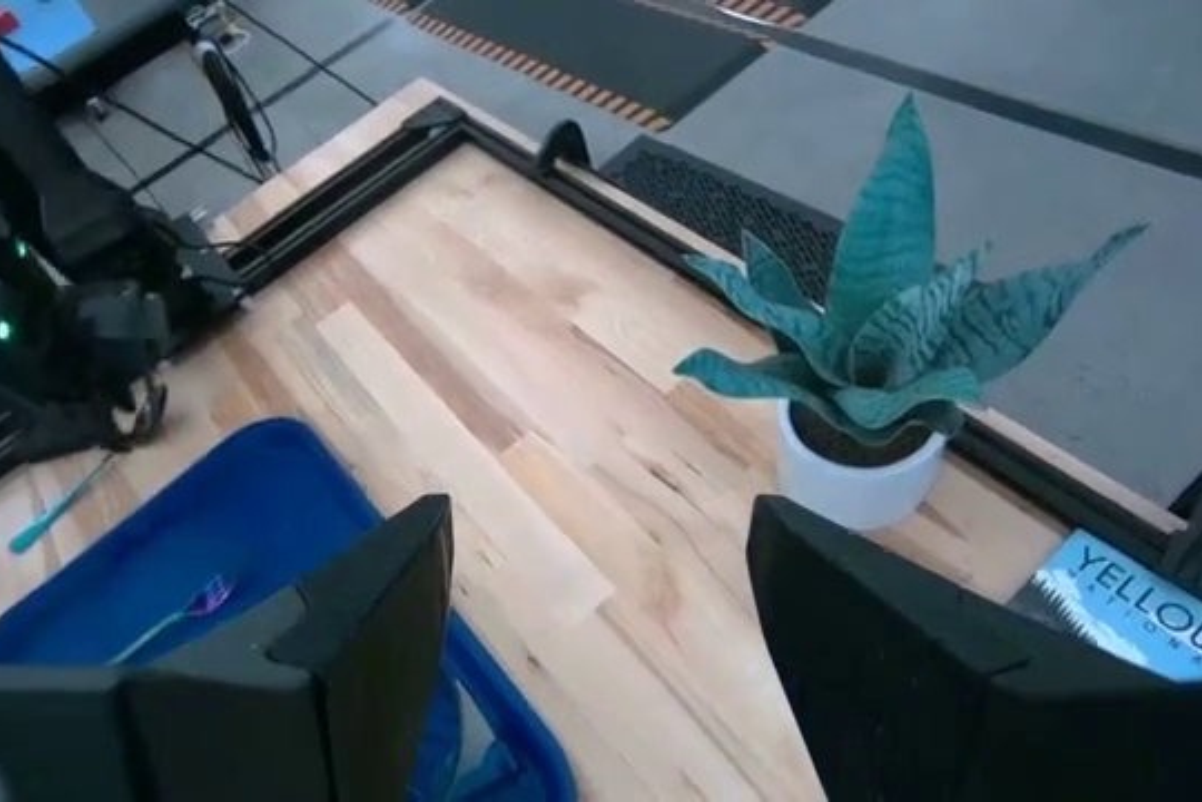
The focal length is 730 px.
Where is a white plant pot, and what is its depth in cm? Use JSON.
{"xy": [862, 497], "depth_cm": 44.1}
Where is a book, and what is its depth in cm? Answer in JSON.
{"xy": [1094, 593], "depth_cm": 41.4}
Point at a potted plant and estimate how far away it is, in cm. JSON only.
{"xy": [920, 330], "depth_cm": 36.0}
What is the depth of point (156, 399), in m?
0.725
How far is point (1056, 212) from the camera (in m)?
1.686
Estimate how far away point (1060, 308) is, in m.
0.328
